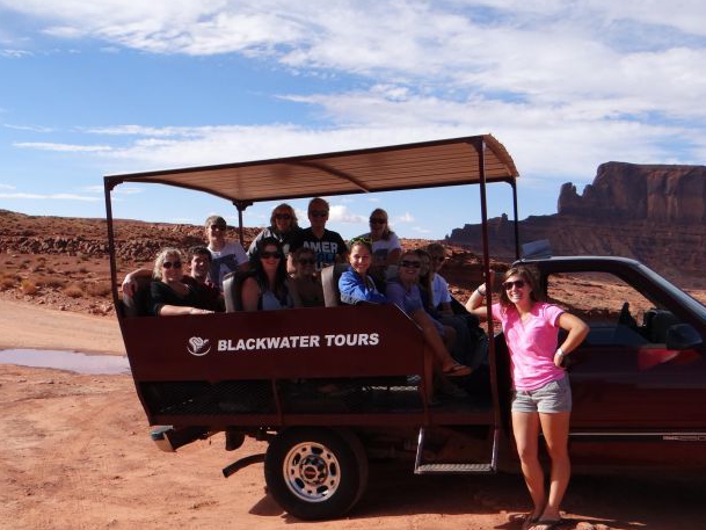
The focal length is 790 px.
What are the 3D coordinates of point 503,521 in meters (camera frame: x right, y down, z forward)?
(1.01, 1.72, 5.29)

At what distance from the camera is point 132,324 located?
5744 millimetres

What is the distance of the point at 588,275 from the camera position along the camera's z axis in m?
5.44

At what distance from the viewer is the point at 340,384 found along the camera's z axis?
5.52m

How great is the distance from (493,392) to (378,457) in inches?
42.2

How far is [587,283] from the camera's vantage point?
36.3 meters

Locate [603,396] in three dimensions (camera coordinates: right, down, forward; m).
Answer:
(1.58, 0.83, 5.01)

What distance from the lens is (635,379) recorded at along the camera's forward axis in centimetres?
496

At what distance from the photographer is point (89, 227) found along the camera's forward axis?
52.2 meters

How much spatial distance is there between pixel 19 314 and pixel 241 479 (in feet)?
51.1

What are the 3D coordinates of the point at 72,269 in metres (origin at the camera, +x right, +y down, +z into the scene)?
(-11.84, 0.20, 33.41)

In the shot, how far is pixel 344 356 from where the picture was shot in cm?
533

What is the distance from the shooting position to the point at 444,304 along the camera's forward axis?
6416 mm

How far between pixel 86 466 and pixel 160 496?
1325 millimetres

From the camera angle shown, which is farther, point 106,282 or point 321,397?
point 106,282

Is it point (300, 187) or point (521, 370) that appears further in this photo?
point (300, 187)

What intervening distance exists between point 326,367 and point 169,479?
2.53 meters

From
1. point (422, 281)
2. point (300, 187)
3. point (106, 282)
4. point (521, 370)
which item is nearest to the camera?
point (521, 370)

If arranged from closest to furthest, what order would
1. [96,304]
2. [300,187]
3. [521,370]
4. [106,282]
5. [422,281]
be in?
[521,370] < [422,281] < [300,187] < [96,304] < [106,282]

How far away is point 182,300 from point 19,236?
41749 millimetres

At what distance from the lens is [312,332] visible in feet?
17.6

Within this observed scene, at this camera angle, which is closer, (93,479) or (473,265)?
(93,479)

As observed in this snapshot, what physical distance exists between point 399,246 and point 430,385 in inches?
103
